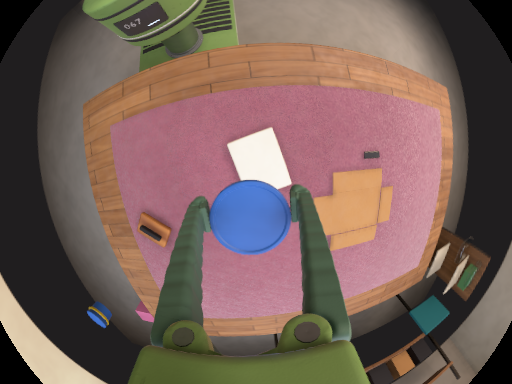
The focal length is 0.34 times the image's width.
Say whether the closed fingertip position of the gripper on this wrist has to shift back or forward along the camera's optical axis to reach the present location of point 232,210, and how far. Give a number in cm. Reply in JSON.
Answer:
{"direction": "back", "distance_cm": 3.1}

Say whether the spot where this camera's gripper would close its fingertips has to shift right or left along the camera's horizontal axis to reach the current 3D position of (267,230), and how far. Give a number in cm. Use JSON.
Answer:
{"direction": "right", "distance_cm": 2.3}

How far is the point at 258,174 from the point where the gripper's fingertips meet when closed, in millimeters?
278

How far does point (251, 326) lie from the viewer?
2.384 feet

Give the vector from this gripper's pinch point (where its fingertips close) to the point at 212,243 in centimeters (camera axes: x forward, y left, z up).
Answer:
(33.8, 14.3, -16.2)

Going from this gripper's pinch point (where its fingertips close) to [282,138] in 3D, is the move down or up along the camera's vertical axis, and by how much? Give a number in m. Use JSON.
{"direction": "up", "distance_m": 0.175}

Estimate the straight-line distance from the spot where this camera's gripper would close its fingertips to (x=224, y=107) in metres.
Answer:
0.358

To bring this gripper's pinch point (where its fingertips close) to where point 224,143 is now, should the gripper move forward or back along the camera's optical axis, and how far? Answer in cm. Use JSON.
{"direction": "forward", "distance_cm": 25.4}

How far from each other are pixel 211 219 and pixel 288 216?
0.093 meters

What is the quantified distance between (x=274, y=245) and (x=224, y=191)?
0.095m

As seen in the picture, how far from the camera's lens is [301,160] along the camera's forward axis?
1.665 feet

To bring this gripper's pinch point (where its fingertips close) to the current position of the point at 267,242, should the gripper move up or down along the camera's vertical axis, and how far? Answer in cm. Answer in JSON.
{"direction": "down", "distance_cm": 4.8}

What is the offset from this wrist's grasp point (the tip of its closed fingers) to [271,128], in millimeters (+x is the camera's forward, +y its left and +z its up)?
(236, -53, 199)

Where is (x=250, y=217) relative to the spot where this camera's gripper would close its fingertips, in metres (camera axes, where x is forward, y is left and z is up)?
(-0.027, -0.002, -0.013)

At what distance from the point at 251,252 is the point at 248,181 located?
0.311 feet

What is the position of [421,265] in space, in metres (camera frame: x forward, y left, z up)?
(0.709, -1.125, -0.500)

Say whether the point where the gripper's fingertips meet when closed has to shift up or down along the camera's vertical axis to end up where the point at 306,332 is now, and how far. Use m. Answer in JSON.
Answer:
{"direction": "down", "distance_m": 0.031}

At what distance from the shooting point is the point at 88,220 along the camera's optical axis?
1323 mm

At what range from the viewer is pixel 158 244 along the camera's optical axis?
1.781 feet

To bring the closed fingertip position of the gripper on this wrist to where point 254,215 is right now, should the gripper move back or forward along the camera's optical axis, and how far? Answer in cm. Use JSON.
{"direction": "back", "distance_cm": 2.8}
